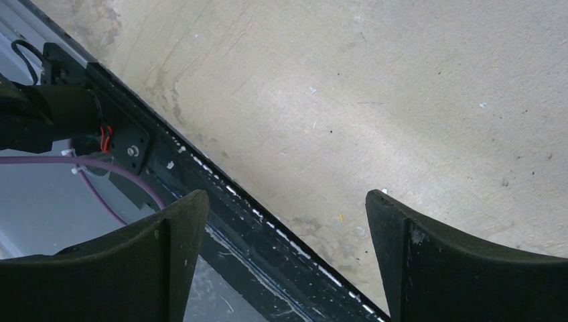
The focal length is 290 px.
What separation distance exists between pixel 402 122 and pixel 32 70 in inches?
16.58

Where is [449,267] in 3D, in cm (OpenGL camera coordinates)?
(4.1, -2.6, -7.3)

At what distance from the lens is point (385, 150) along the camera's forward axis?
0.232 metres

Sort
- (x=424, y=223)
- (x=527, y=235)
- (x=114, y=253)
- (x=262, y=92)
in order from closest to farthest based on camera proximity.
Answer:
1. (x=114, y=253)
2. (x=424, y=223)
3. (x=527, y=235)
4. (x=262, y=92)

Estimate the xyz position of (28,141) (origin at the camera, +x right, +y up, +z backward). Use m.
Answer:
(-0.258, 0.023, -0.282)

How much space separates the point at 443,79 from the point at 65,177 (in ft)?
1.718

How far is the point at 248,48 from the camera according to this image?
25.8 cm

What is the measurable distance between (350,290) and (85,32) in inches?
16.57

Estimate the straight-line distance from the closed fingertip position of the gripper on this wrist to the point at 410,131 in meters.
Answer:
0.124

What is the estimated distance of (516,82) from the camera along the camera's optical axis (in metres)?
0.183

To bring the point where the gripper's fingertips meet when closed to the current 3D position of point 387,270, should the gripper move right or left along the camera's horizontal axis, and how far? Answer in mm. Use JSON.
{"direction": "right", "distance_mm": 42}

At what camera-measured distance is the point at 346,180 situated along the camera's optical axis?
0.254 metres

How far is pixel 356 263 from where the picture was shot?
27.4 cm

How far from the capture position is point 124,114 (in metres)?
0.336

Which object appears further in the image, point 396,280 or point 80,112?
point 80,112

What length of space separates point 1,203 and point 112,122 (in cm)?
45.9

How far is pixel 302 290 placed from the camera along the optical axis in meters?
0.308

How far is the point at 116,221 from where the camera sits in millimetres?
415

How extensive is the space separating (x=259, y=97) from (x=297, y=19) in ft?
0.241

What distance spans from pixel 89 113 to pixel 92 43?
0.085m

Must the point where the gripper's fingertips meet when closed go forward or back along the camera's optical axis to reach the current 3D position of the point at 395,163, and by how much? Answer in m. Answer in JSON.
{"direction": "forward", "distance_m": 0.082}

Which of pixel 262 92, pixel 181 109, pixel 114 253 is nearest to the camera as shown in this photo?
pixel 114 253

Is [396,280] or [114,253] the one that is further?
[396,280]

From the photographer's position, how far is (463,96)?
0.198 meters

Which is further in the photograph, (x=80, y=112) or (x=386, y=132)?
(x=80, y=112)

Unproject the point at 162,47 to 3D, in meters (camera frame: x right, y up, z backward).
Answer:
(-0.133, 0.122, -0.300)

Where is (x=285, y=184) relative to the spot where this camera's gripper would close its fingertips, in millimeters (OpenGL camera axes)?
(-3, -3, -134)
